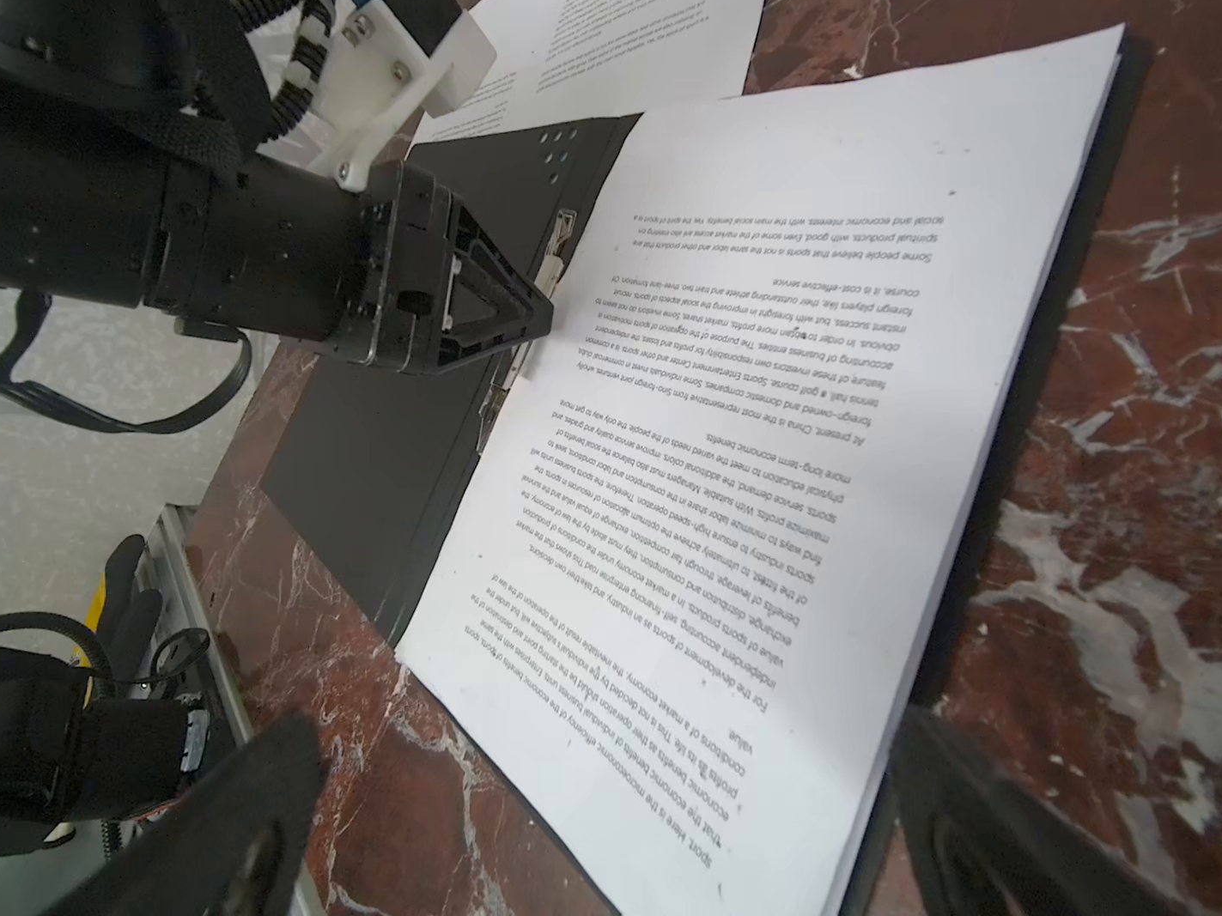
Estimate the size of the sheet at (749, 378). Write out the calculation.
Real size ≈ 29.9 cm
Edge pixels: (587, 870), (848, 83)
Apparent size = √((848 − 587)² + (870 − 83)²) = 829 px
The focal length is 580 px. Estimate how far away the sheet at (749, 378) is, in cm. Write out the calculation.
Distance = focal length × real size / apparent size = 580 × 29.9 / 829 = 20.9 cm
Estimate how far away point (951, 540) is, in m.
0.165
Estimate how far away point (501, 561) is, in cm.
27.4
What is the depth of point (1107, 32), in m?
0.186
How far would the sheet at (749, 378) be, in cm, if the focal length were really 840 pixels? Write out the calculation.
Distance = focal length × real size / apparent size = 840 × 29.9 / 829 = 30.3 cm
